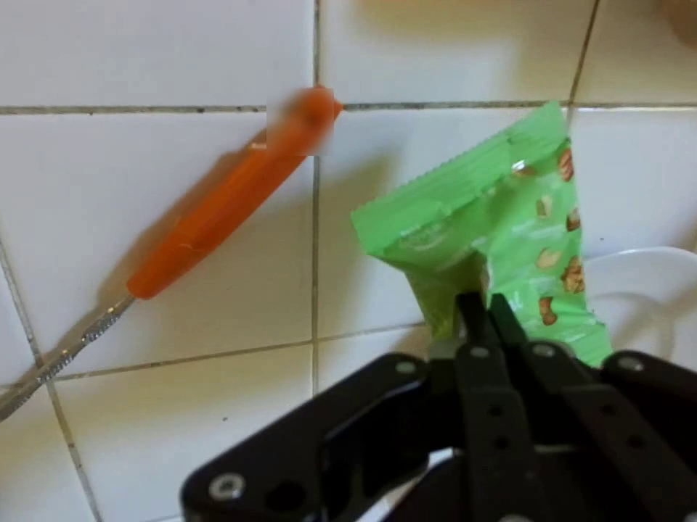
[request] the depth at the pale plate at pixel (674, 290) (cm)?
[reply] Around 28.0 cm
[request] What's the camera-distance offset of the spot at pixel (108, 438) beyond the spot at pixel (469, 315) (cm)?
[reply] Around 10.9 cm
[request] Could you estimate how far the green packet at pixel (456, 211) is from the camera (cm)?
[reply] Around 14.8 cm
